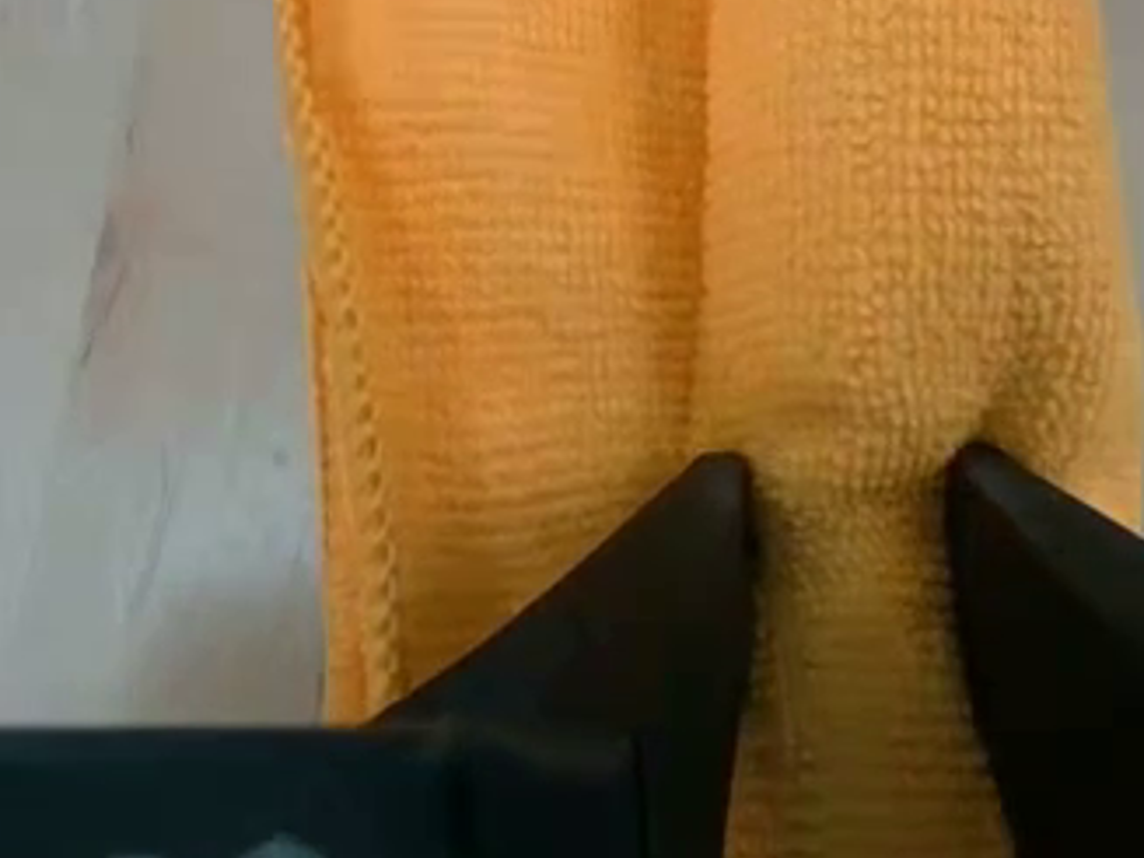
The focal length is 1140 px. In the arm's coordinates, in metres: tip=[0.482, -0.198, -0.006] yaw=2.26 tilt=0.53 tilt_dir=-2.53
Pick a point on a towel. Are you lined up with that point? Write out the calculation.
Towel: pixel (848, 443)
Where the gripper would land: (835, 504)
Offset right in the picture ≈ 0.000 m
Offset up in the picture ≈ 0.005 m
Picture right, in the arm's axes = (cos(yaw), sin(yaw)) = (cos(2.26), sin(2.26)) = (-0.636, 0.772)
Picture up, in the arm's axes = (-sin(yaw), cos(yaw)) = (-0.772, -0.636)
Move = offset right · picture right + offset up · picture up = 0.000 · (-0.636, 0.772) + 0.005 · (-0.772, -0.636) = (-0.004, -0.003) m
New position = tip + move = (0.482, -0.198) + (-0.004, -0.003) = (0.478, -0.201) m
Distance to move = √((-0.004)² + (-0.003)²) = 0.005 m
Lined up (within 0.02 m)? 0.005 < 0.02, so yes
